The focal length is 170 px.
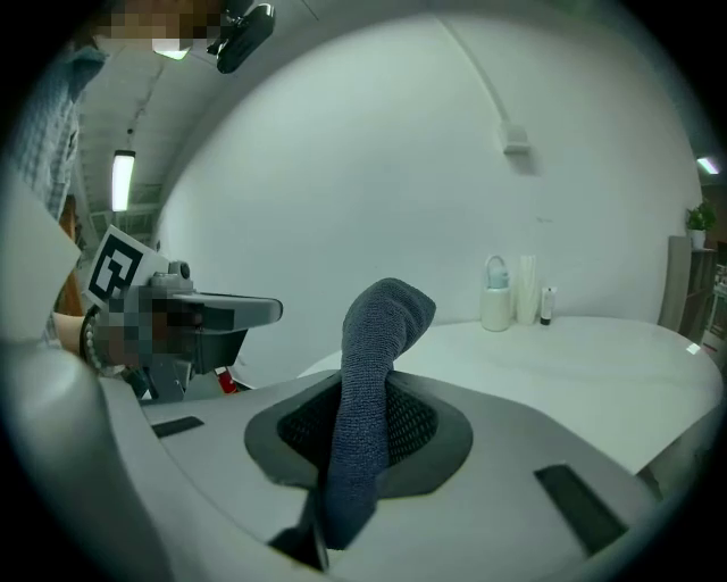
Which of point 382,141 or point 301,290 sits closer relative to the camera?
point 382,141

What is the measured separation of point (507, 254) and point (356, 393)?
0.59 meters

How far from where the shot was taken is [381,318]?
0.10m

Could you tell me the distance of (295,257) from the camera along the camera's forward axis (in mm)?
706

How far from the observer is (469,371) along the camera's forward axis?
32.4 cm

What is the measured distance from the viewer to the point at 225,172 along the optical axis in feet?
2.47

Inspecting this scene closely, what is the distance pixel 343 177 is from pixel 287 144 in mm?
345

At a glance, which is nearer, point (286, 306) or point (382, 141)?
point (382, 141)

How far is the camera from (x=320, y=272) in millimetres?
680

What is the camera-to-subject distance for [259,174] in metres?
0.67

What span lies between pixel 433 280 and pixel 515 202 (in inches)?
14.26

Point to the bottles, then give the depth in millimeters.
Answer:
[496, 309], 415 millimeters

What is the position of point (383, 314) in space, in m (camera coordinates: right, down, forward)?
(0.012, 0.016, 0.104)

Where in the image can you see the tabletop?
[590,354]

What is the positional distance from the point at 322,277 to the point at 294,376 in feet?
2.15

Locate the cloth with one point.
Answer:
[375, 342]

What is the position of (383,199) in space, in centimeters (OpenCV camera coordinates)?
(6.6, -29.5, 53.1)

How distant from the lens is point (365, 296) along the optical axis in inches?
4.46

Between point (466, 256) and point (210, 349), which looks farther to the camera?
point (466, 256)

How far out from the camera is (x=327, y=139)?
0.53m
